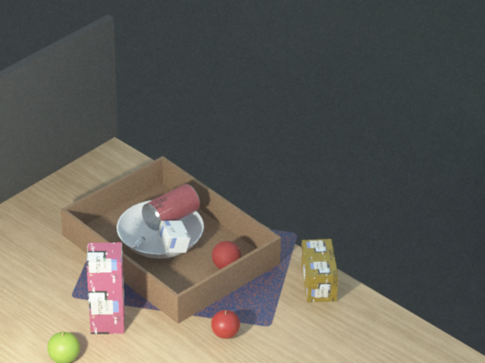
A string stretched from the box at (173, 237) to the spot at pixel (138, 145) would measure 1.7m.
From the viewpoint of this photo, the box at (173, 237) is 3.8m away.
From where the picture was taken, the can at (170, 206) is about 3.9m away.
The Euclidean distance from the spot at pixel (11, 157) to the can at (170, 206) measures 0.4m.
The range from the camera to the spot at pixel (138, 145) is 5.5m.
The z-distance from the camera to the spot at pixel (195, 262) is 3.9m.
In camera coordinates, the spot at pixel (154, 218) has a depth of 3.9m.
